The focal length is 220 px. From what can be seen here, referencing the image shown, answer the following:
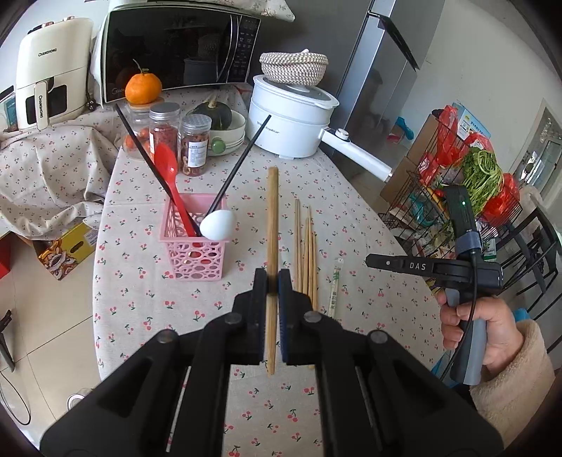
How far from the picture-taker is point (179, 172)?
42.2 centimetres

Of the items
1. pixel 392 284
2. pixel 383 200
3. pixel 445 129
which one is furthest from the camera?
pixel 383 200

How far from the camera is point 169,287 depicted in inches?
10.39

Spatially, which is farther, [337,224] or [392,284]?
[337,224]

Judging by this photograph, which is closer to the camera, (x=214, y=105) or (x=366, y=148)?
(x=214, y=105)

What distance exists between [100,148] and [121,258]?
0.36 meters

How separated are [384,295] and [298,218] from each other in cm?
22.0

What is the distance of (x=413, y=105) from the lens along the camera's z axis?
1944 mm

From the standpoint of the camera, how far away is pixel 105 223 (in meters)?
0.29

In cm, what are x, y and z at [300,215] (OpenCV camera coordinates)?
(5.8, -1.1, 42.9)

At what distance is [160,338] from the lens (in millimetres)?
60

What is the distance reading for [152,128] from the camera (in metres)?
0.32

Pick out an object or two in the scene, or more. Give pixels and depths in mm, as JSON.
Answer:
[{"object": "pink lattice basket", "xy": [193, 246], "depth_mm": 225}, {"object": "white spoon", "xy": [218, 225], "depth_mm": 187}, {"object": "cherry-print tablecloth", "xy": [141, 302], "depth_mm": 236}, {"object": "red plastic spoon", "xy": [169, 169], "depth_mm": 226}]

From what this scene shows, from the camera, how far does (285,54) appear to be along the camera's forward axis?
38.9 cm

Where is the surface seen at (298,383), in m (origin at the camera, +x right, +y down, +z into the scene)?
(0.034, 0.204, 0.215)

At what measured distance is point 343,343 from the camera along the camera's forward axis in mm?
61

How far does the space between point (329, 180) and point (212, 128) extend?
319 mm

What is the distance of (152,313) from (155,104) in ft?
1.12
